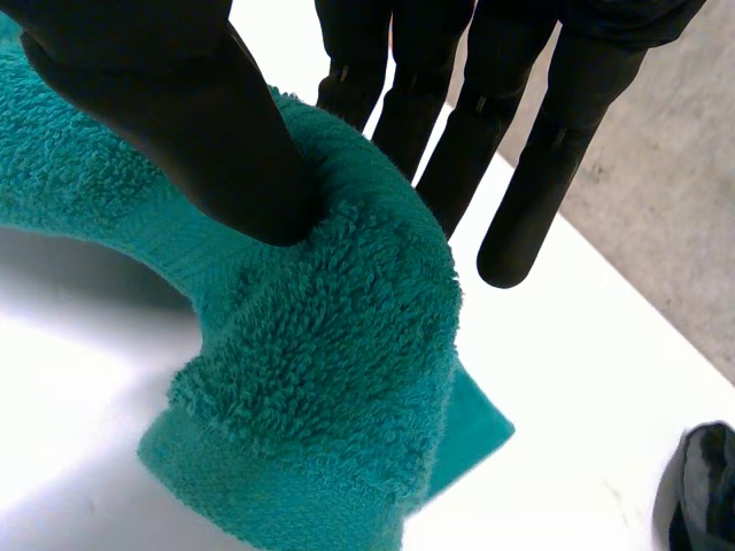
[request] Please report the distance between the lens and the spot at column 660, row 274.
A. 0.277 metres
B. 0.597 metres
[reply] B.
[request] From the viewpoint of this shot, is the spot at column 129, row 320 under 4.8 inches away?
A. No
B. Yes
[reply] A.
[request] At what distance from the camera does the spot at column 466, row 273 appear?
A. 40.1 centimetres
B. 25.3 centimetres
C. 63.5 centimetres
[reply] A.
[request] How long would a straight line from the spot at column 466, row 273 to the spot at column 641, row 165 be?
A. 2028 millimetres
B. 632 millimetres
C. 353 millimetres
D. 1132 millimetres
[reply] C.
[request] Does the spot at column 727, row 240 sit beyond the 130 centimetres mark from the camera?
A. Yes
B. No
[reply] B.
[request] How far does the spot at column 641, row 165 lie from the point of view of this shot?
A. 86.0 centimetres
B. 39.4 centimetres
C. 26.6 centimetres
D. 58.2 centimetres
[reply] D.
